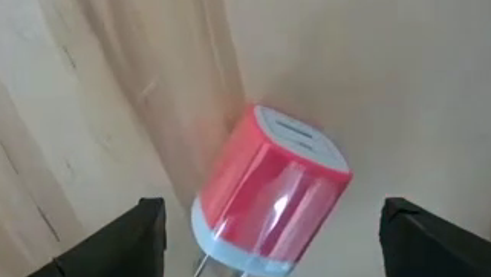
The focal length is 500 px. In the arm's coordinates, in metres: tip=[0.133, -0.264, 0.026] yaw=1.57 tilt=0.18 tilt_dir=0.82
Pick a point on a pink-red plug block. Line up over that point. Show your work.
Pink-red plug block: pixel (271, 190)
Spot straight below the gripper: (266, 187)
Gap right in the picture ≈ 0.002 m
Gap up in the picture ≈ -0.001 m
Picture right, in the arm's axes = (cos(yaw), sin(yaw)) = (cos(1.57), sin(1.57)) = (0.001, 1.000)
Picture up, in the arm's axes = (-sin(yaw), cos(yaw)) = (-1.000, 0.001)
Move = gap right · picture right + gap up · picture up = 0.002 · (0.001, 1.000) + (-0.001) · (-1.000, 0.001) = (0.001, 0.002) m
New position = tip + move = (0.133, -0.264) + (0.001, 0.002) = (0.134, -0.262) m
Distance to move = √(0.001² + 0.002²) = 0.002 m
Lined up before the move (within 0.02 m)? 0.002 < 0.02, so yes
